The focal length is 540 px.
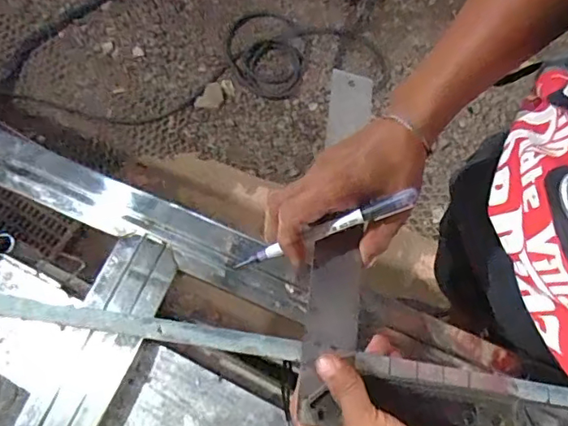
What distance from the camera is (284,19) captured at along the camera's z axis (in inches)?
63.73

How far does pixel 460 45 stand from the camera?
0.411 meters

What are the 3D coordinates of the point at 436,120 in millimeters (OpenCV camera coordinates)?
(121, -73, 422)

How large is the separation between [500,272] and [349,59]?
45.33 inches

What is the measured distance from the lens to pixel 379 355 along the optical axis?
0.423 meters

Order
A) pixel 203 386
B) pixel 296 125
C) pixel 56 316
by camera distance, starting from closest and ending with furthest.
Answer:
pixel 56 316 → pixel 203 386 → pixel 296 125

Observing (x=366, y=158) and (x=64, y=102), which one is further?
(x=64, y=102)

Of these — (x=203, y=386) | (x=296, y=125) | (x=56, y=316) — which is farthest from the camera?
(x=296, y=125)

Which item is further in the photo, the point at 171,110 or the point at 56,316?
the point at 171,110

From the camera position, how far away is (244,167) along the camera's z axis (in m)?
1.493

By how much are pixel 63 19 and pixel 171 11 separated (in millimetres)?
315

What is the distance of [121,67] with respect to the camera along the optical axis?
160.5 centimetres

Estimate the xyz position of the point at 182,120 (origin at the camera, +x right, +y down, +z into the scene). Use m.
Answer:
(-0.280, -0.256, 1.543)

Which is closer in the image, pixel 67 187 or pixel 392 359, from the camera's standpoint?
pixel 392 359

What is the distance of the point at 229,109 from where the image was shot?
5.052 feet

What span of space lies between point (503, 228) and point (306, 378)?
0.639 ft

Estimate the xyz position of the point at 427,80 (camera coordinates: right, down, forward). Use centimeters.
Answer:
(11.3, -10.3, 42.0)

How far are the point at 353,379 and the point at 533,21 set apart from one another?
0.293 metres

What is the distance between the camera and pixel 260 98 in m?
1.547

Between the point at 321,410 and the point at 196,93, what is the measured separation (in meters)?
1.307

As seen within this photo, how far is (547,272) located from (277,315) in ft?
0.938

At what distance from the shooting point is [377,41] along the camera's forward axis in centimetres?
156.5

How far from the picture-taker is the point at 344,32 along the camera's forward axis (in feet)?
5.195
